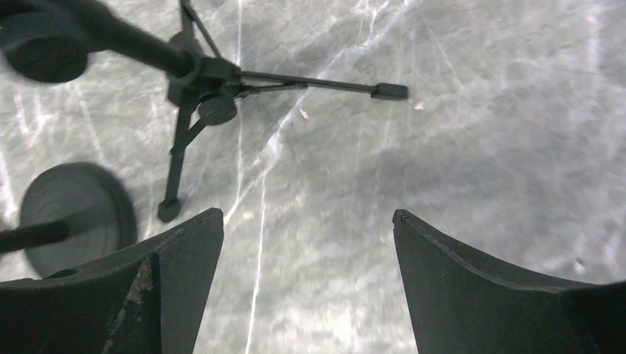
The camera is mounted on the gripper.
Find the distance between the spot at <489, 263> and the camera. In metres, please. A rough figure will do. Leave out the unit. 0.08
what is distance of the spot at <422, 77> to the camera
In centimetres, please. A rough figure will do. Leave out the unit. 21
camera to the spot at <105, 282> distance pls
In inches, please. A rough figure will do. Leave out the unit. 3
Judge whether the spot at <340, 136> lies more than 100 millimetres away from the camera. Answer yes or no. yes
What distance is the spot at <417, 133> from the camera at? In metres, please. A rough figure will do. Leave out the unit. 0.21
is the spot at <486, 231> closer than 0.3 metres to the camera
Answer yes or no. yes
